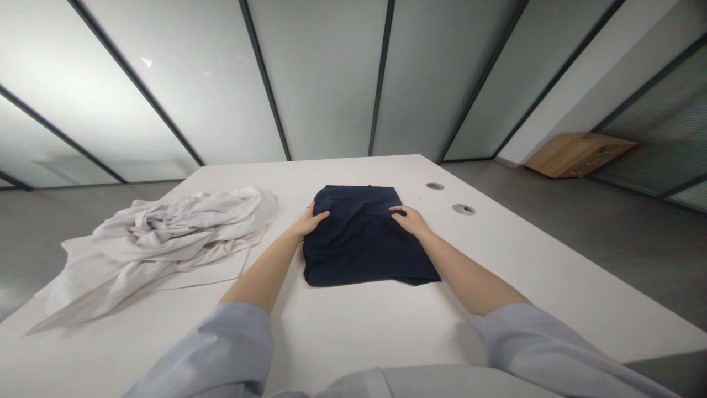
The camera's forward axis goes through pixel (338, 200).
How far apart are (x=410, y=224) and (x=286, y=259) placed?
31.6 cm

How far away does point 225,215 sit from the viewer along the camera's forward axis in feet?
1.485

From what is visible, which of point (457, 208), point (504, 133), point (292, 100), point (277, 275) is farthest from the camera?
point (504, 133)

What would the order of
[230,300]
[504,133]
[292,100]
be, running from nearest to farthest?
[230,300] → [292,100] → [504,133]

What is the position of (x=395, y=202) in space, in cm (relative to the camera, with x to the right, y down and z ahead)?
(19.0, 1.1, 57.0)

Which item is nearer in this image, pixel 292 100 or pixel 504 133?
pixel 292 100

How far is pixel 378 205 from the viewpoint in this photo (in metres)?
0.555

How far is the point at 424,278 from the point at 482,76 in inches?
95.74

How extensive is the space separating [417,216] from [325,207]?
25.8 centimetres

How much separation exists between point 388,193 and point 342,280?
0.410 meters

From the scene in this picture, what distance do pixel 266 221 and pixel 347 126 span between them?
1.767 meters

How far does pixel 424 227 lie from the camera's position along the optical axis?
0.427 meters

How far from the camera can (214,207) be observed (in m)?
0.448

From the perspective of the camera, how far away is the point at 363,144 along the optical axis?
2018 millimetres

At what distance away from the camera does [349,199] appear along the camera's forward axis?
1.918 feet

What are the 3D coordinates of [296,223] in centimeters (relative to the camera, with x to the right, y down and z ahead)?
(-10.5, 7.8, 42.9)

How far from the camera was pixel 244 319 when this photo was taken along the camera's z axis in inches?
10.03

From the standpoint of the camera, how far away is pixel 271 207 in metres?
0.570

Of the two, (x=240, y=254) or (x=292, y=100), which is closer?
(x=240, y=254)

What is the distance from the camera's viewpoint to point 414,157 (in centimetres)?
98.9

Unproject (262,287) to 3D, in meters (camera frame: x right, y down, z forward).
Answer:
(-0.136, 0.209, 0.309)

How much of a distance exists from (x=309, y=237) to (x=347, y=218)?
13.0 centimetres

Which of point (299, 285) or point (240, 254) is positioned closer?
point (299, 285)
